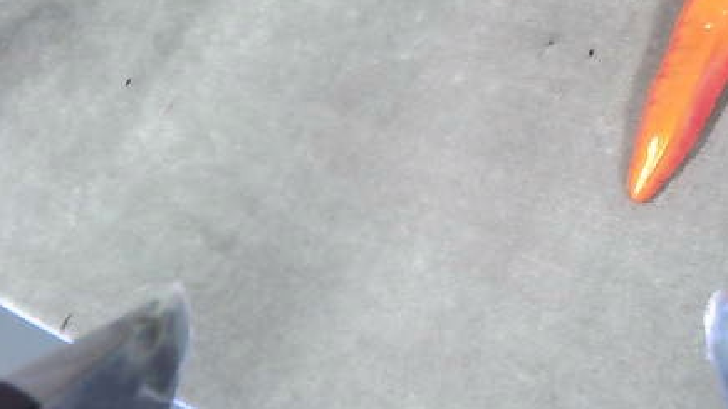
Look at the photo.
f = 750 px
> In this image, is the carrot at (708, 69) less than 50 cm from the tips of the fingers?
yes
